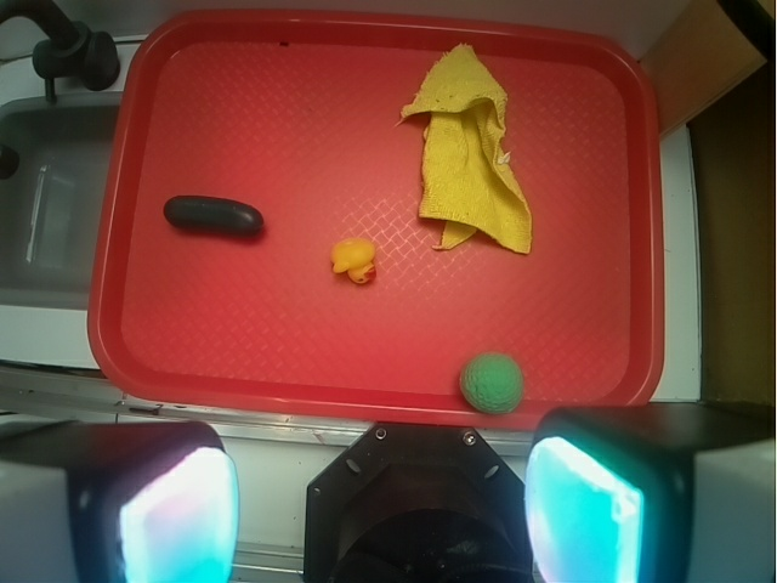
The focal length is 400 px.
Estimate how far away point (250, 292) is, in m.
0.300
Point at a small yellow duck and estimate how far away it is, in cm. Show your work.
Position in the image: (353, 259)
Edge pixels: (353, 238), (353, 281)
Size in pixels = 281 - 238 = 43 px
Real size ≈ 3.1 cm
Distance = focal length * real size / size in pixels = 400 * 3.1 / 43 = 28.8 cm
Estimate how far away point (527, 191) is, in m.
0.304
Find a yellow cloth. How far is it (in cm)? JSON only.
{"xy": [471, 158], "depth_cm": 30.3}
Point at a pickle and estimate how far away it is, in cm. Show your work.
Position in the image: (214, 216)
Edge pixels: (164, 210), (264, 223)
Size in pixels = sqrt((264 - 164)^2 + (223 - 210)^2) = 101 px
Real size ≈ 7.6 cm
Distance = focal length * real size / size in pixels = 400 * 7.6 / 101 = 30.1 cm
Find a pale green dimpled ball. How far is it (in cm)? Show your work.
Position in the image: (492, 383)
Edge pixels: (460, 383), (523, 383)
Size in pixels = 523 - 460 = 63 px
Real size ≈ 4.2 cm
Distance = focal length * real size / size in pixels = 400 * 4.2 / 63 = 26.7 cm
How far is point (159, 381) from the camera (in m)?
0.288
